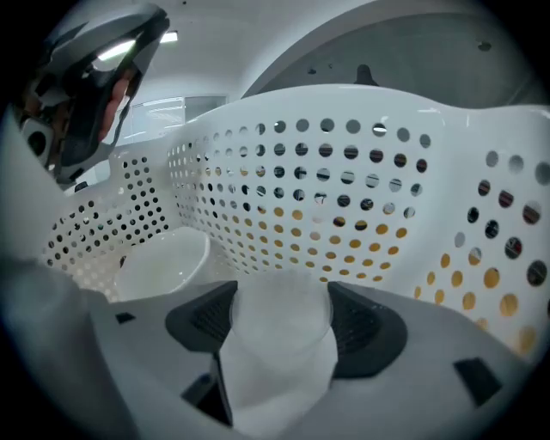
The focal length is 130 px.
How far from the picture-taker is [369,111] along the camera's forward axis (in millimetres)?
59

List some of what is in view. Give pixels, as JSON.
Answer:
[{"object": "translucent cup", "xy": [279, 352]}]
